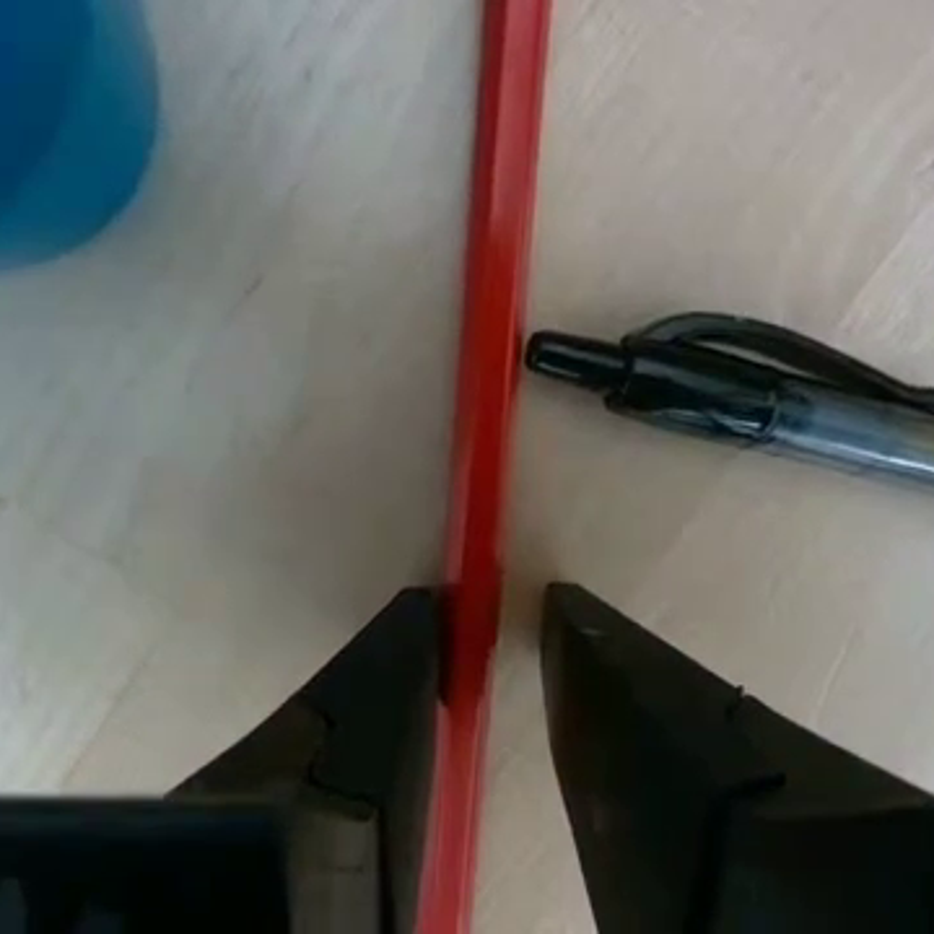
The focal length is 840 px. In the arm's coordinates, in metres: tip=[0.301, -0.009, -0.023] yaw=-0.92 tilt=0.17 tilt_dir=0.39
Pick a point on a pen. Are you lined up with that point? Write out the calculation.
Pen: pixel (717, 377)
Where the gripper would land: (477, 622)
Offset right in the image ≈ 0.021 m
Offset up in the image ≈ 0.032 m
Image right, in the arm's axes = (cos(yaw), sin(yaw)) = (cos(-0.92), sin(-0.92)) = (0.606, -0.796)
Image up, in the arm's axes = (-sin(yaw), cos(yaw)) = (0.796, 0.606)
Move = offset right × image right + offset up × image up = 0.021 × (0.606, -0.796) + 0.032 × (0.796, 0.606) = (0.038, 0.003) m
Goal = tip + move = (0.301, -0.009) + (0.038, 0.003) = (0.339, -0.006) m
Distance to move = √(0.038² + 0.003²) = 0.038 m
Lined up (within 0.02 m)? 0.038 ≥ 0.02, so no
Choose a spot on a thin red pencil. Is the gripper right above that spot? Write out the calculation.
Thin red pencil: pixel (481, 579)
Where the gripper would land: (477, 622)
Offset right in the image ≈ -0.003 m
Offset up in the image ≈ 0.011 m
Image right, in the arm's axes = (cos(yaw), sin(yaw)) = (cos(-0.92), sin(-0.92)) = (0.606, -0.796)
Image up, in the arm's axes = (-sin(yaw), cos(yaw)) = (0.796, 0.606)
Move = offset right × image right + offset up × image up = -0.003 × (0.606, -0.796) + 0.011 × (0.796, 0.606) = (0.007, 0.009) m
Goal = tip + move = (0.301, -0.009) + (0.007, 0.009) = (0.308, 0.000) m
Distance to move = √(0.007² + 0.009²) = 0.011 m
Lined up (within 0.02 m)? 0.011 < 0.02, so yes
